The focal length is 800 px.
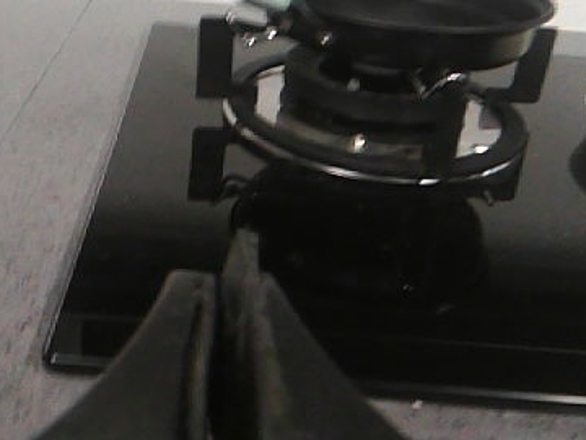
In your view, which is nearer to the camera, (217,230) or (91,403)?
(91,403)

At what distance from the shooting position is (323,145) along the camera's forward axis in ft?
1.394

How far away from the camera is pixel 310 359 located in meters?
0.096

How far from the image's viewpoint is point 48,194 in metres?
0.376

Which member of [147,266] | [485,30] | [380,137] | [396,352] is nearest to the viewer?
[396,352]

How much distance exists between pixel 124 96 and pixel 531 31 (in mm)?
243

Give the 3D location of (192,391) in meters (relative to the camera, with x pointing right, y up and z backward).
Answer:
(-0.011, -0.019, -0.089)

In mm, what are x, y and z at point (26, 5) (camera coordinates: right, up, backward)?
(-222, 178, -641)

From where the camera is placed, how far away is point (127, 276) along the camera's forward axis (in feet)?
1.048

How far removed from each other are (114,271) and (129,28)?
34.7cm

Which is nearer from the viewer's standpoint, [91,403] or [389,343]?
[91,403]

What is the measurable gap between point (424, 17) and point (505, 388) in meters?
0.275

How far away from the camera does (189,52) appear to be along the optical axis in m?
0.573

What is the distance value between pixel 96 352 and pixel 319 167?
17.7 cm

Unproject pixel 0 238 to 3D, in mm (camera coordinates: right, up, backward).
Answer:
(-126, -8, -339)

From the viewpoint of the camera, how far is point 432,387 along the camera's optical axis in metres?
0.287

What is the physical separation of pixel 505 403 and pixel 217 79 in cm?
24.4

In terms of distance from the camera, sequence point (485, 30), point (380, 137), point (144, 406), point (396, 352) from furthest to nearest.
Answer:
point (380, 137) > point (485, 30) > point (396, 352) > point (144, 406)

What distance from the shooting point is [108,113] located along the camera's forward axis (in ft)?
1.537

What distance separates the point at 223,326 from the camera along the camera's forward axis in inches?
4.65

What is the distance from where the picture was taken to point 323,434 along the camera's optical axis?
78mm

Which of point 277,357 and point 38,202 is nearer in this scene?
point 277,357

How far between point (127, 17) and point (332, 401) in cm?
60.4
